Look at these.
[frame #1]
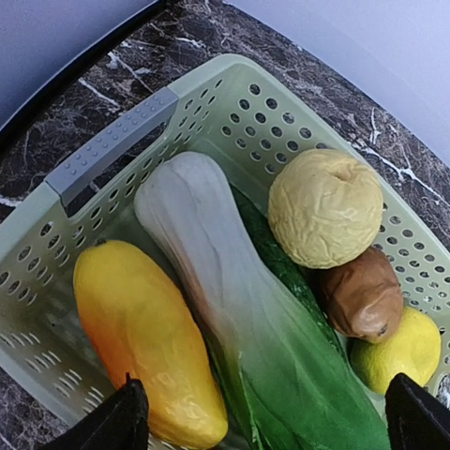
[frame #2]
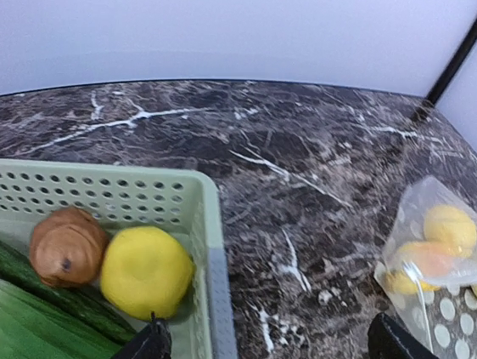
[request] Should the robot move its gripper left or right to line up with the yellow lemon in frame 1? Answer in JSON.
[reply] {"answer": "right"}
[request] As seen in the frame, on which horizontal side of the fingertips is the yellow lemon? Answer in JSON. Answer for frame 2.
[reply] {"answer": "left"}
